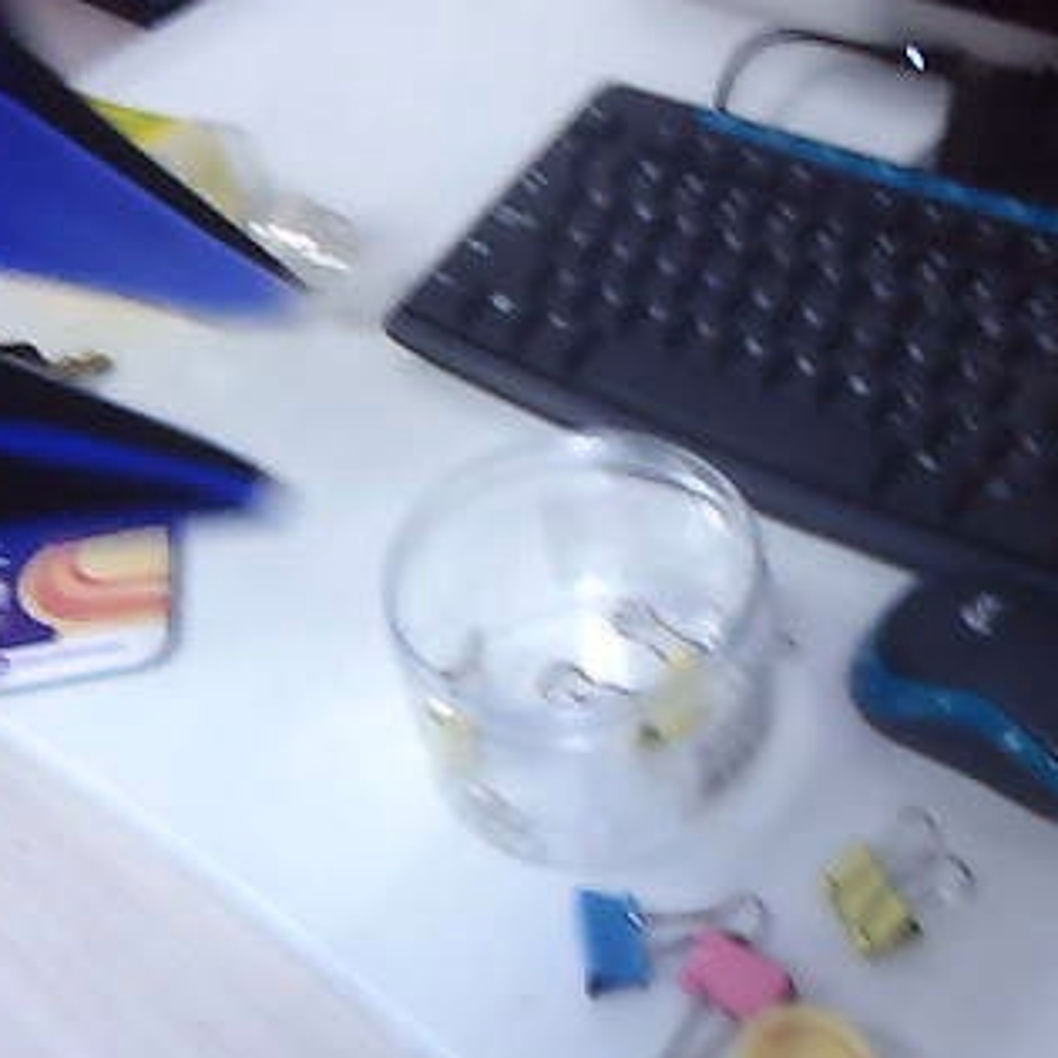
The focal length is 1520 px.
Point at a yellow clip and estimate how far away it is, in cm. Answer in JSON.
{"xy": [878, 918], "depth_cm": 37.8}
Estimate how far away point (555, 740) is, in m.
0.433
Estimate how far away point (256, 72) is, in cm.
68.5
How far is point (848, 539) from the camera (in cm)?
45.8
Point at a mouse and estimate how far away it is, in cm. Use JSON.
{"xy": [1042, 693], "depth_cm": 38.3}
